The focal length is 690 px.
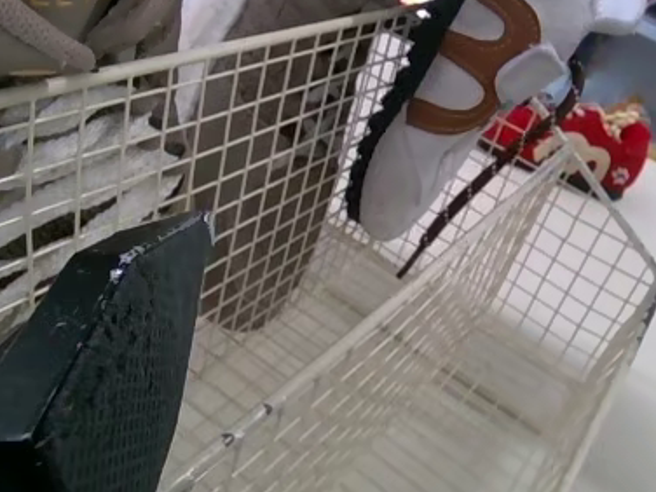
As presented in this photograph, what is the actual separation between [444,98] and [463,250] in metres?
0.060

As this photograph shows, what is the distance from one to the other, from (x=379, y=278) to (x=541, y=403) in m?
0.114

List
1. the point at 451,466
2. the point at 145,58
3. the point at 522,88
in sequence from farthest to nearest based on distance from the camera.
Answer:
the point at 451,466 > the point at 522,88 > the point at 145,58

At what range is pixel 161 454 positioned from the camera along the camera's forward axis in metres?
0.085

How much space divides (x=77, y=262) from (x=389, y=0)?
197 millimetres

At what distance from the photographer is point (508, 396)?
378 mm

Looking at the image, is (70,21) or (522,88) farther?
(522,88)

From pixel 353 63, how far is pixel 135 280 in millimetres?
199

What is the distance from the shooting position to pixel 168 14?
0.161m

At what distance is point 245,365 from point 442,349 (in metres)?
0.103

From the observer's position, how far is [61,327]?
68 mm

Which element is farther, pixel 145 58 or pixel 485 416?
pixel 485 416

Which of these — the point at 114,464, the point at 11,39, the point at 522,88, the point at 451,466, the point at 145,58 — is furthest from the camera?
the point at 451,466

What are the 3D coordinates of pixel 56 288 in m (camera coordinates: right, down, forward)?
(-0.028, 0.004, 0.073)

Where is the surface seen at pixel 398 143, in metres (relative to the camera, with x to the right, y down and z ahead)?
(0.028, -0.041, 0.268)

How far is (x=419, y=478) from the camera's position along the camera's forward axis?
323mm

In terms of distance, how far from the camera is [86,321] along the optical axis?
2.65 inches

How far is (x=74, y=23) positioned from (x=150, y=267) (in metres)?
0.086

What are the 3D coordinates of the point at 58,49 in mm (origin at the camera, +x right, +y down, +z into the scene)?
(-51, -37, 131)

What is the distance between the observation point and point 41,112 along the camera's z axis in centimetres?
15.6

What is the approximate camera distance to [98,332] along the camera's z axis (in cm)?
6.7

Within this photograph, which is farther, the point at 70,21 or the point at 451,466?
the point at 451,466

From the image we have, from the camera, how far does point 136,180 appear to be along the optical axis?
20.3 centimetres
